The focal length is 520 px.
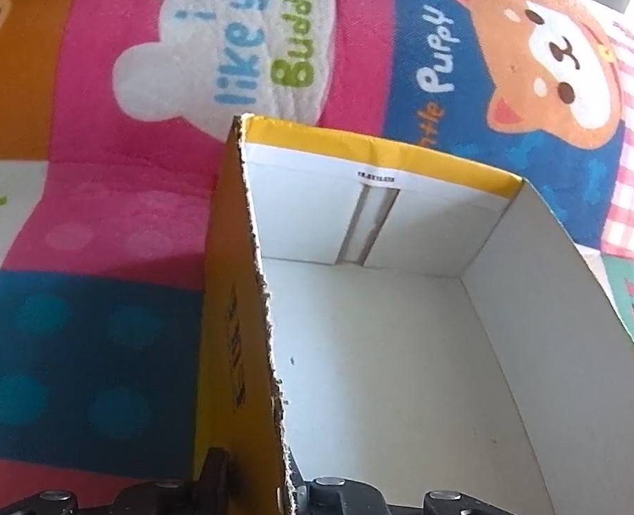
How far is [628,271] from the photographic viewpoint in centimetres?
37.9

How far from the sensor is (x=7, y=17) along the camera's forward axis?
262 mm

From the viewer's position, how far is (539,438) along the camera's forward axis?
0.695 ft

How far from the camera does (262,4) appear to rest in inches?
11.60

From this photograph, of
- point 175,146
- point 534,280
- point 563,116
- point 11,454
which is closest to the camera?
point 11,454

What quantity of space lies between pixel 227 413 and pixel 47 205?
18.5cm

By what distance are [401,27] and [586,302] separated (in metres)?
0.206

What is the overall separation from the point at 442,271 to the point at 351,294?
0.057 m

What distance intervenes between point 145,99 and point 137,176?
0.047 meters

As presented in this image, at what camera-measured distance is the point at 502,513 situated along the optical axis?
83 mm

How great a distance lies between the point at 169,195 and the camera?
0.931 ft

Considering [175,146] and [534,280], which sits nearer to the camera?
[534,280]

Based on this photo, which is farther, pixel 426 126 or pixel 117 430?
pixel 426 126

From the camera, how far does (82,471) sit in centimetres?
15.6

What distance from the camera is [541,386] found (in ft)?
0.718

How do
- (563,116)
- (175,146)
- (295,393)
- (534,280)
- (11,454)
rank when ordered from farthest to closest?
1. (563,116)
2. (175,146)
3. (534,280)
4. (295,393)
5. (11,454)

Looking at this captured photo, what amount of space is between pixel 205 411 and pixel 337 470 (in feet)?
0.175

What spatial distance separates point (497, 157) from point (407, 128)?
0.069 meters

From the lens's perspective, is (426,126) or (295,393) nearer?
(295,393)

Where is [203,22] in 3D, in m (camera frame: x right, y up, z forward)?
(-0.063, 0.142, 0.285)

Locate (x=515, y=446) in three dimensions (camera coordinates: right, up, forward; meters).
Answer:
(0.092, -0.081, 0.212)

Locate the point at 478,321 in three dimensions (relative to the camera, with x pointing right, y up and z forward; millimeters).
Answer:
(85, -31, 262)

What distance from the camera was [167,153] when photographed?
0.295m
